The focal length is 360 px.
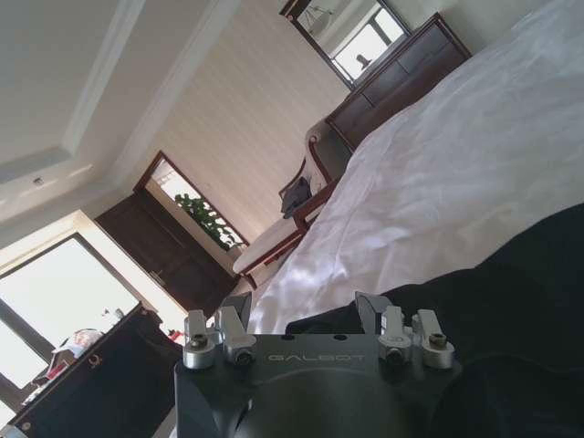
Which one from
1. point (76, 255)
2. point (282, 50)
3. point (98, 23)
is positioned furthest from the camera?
point (76, 255)

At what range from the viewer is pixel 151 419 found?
9.766ft

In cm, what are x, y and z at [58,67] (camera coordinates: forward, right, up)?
(274.6, -177.3, 119.5)

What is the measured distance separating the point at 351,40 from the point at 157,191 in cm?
340.3

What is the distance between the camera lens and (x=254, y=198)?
439.1 cm

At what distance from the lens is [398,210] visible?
558mm

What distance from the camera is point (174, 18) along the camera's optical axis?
3170 mm

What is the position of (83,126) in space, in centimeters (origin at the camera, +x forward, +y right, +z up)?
(349.8, -201.2, 94.3)

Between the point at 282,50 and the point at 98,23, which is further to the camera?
the point at 282,50

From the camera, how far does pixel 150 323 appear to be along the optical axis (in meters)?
3.291

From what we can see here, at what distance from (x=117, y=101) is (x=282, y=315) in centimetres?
370.1

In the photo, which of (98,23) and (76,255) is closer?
(98,23)

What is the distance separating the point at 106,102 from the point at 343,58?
2302 millimetres

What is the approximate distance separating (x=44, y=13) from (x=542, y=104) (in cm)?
285.9

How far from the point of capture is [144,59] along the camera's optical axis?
3.337 meters

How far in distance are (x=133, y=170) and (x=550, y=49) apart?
494.6cm

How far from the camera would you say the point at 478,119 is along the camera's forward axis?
24.15 inches

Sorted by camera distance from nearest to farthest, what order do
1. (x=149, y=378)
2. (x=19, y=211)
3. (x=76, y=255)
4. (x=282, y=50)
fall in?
1. (x=149, y=378)
2. (x=282, y=50)
3. (x=19, y=211)
4. (x=76, y=255)

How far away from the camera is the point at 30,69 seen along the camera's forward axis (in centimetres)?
255.3

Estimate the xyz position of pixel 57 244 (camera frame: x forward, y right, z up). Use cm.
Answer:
(486.5, -316.2, -30.6)

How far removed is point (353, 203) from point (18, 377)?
15.823 feet

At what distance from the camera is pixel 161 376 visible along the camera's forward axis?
3.200m

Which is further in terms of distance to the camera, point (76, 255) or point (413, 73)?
point (76, 255)
